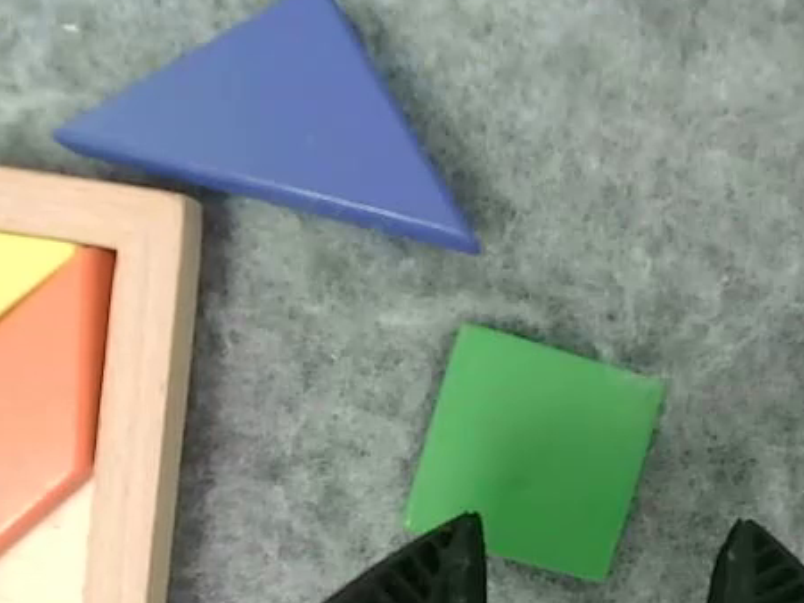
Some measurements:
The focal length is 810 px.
The green square has a width of 37 millimeters.
The distance of the green square at (535, 452) from the dark blue triangle at (282, 116) is about 69 millimeters.
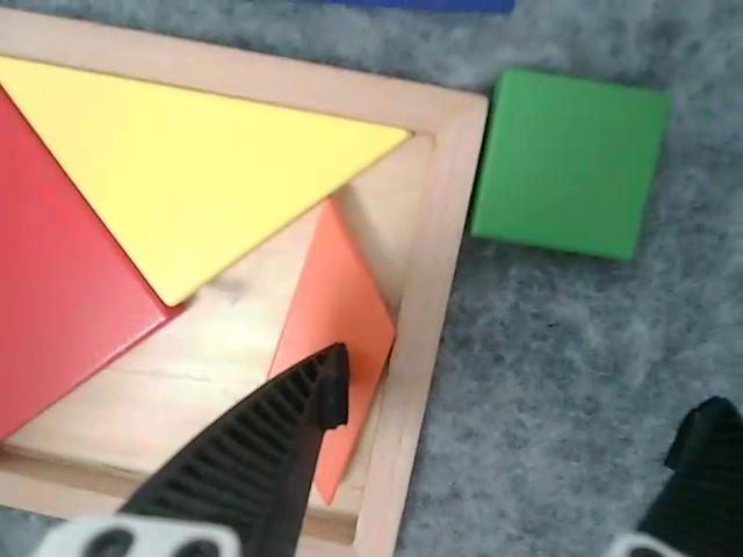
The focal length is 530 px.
The distance of the orange triangle at (343, 306) from the green square at (569, 163) is about 63 millimeters.
